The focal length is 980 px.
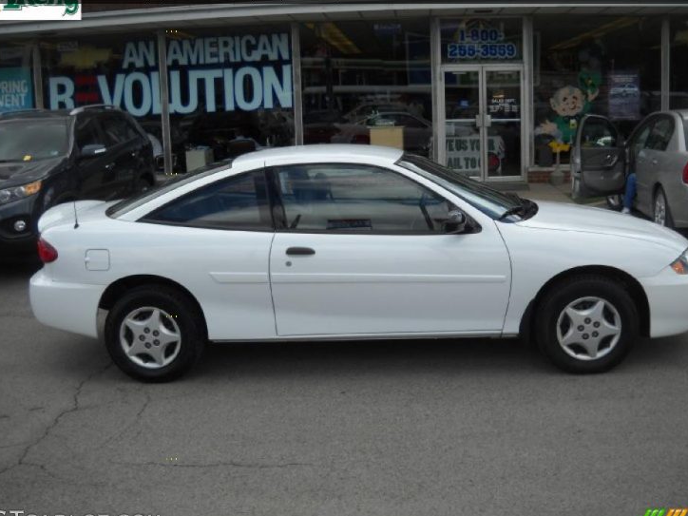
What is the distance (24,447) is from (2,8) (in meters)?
13.2

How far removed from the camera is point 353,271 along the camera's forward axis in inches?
247

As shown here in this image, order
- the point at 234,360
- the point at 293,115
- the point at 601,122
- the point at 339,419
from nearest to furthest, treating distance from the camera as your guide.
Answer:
the point at 339,419 < the point at 234,360 < the point at 601,122 < the point at 293,115

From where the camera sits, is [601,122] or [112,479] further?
[601,122]

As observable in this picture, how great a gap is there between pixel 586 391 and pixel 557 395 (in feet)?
0.65

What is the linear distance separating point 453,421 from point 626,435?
970 mm

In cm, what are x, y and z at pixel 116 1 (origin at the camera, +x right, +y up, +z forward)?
(-381, 430, 1652)

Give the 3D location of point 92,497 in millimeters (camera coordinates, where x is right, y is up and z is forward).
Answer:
(-1220, -1162, 4758)

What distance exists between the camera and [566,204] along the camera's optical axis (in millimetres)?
7324

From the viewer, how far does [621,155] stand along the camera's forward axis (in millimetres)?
12120

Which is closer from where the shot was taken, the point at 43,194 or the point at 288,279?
the point at 288,279

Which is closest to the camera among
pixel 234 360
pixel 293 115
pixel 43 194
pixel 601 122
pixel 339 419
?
pixel 339 419

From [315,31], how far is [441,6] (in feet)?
8.70

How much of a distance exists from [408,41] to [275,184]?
36.4 ft

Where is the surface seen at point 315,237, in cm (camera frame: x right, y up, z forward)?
(-18, 14, 633)

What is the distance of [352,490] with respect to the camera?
4.75 meters

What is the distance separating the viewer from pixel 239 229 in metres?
6.43

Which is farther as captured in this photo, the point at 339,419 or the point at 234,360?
the point at 234,360

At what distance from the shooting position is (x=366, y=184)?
6461 millimetres

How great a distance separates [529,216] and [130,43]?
12.9 m

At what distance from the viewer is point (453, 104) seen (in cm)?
1696

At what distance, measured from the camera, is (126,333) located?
6416 millimetres

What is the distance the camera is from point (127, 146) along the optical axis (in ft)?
41.5
